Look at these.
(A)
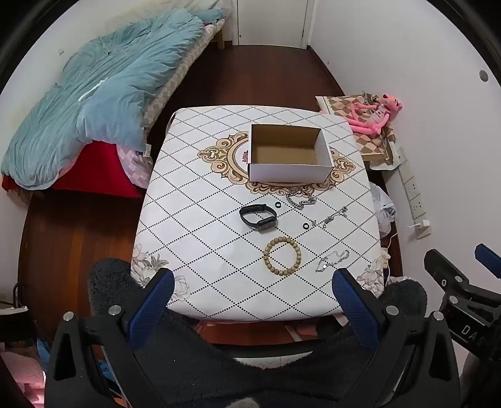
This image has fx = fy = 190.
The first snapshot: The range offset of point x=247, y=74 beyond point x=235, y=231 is 990 mm.
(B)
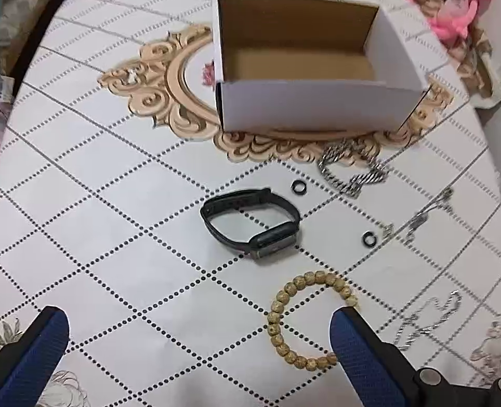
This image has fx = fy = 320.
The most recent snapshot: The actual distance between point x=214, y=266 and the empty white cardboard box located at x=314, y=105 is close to 154 mm.
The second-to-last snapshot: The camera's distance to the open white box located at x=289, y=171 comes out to 391 mm.
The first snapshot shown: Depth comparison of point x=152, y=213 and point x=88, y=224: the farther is point x=88, y=224.
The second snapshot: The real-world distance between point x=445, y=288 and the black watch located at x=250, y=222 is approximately 193 mm.
